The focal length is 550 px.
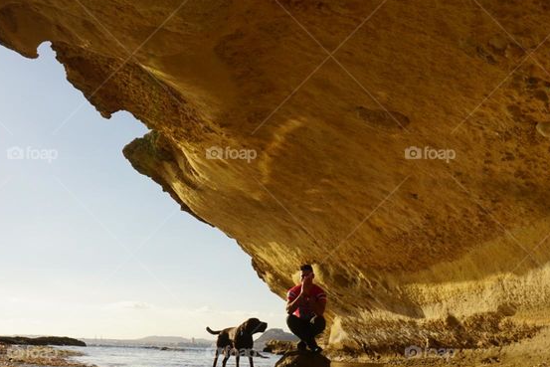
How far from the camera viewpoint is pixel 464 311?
37.3ft

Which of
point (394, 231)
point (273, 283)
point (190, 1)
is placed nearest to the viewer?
point (190, 1)

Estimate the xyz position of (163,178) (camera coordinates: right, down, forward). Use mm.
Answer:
(-3397, -151, 16578)

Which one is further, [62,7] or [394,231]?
[394,231]

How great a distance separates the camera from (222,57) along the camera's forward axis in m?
8.52

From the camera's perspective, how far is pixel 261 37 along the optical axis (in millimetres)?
8171

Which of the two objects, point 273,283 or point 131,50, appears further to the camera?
point 273,283

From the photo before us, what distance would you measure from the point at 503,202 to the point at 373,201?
2.62m

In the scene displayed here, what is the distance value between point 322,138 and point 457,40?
131 inches

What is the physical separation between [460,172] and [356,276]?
5843 mm

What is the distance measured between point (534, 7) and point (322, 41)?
2.63 m

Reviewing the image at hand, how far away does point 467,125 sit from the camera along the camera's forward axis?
338 inches

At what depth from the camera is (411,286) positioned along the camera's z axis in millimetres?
13018

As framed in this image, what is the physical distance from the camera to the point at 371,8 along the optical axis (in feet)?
24.3

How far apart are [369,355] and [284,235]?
4.89m

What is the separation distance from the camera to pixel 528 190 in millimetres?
8996

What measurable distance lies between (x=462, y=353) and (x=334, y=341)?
7165 mm

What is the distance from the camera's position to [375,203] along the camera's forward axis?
451 inches

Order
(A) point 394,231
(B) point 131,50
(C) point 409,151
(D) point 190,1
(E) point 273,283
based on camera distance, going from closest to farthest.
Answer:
(D) point 190,1 < (B) point 131,50 < (C) point 409,151 < (A) point 394,231 < (E) point 273,283

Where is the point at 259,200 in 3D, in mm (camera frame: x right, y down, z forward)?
(-417, 414, 13699)

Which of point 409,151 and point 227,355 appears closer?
point 409,151

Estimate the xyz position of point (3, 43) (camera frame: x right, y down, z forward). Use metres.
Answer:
(-4.49, -2.32, 8.70)

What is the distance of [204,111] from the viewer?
10.2 metres
